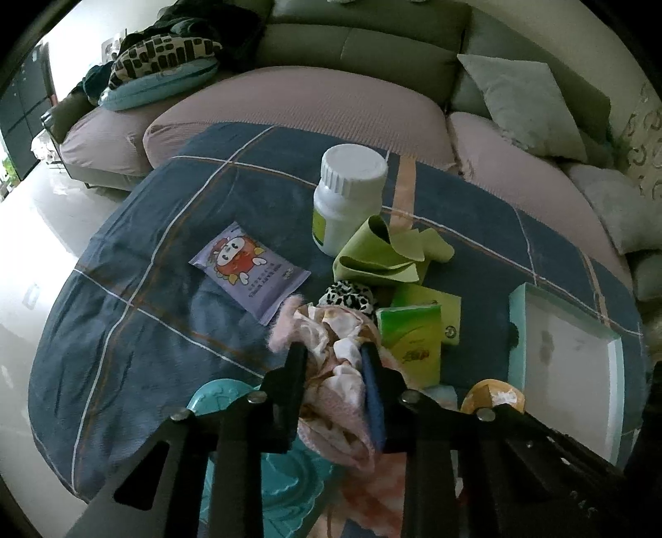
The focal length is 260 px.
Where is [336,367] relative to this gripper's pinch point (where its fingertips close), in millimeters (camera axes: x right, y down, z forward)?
(3, 1, -25)

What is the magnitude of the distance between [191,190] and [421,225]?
0.270 m

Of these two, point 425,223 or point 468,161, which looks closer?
point 425,223

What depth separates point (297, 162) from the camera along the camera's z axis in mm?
302

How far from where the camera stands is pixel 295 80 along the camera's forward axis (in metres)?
0.508

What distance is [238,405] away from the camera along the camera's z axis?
7.2cm

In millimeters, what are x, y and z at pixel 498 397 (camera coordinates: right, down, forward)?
(112, 75, 129)

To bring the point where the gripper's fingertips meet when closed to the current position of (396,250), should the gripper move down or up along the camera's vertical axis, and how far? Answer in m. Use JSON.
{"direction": "up", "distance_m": 0.061}

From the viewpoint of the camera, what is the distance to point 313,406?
3.78 inches

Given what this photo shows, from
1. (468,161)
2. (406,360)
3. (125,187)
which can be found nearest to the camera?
(406,360)

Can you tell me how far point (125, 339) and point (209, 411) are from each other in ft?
0.478

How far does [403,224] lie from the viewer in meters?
0.266

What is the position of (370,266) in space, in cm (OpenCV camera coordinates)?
(3.1, -1.3, 19.1)

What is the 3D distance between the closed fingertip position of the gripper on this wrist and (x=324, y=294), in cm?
7.6

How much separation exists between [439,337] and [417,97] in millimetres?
750

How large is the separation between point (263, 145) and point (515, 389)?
0.397 metres

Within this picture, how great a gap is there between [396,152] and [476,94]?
614 mm

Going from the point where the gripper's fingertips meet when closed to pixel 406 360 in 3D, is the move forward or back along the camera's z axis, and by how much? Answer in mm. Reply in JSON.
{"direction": "forward", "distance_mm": 36}

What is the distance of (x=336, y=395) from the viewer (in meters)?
0.096

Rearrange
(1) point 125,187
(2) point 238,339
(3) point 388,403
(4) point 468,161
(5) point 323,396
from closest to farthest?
(3) point 388,403, (5) point 323,396, (2) point 238,339, (4) point 468,161, (1) point 125,187

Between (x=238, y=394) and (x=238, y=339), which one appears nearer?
(x=238, y=394)

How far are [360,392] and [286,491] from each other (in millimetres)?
56

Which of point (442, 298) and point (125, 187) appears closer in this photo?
point (442, 298)

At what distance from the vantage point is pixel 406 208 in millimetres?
279

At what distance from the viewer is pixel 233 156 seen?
0.968ft

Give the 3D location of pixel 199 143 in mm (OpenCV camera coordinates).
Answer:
(-204, -218, 313)

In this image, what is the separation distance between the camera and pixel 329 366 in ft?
0.357
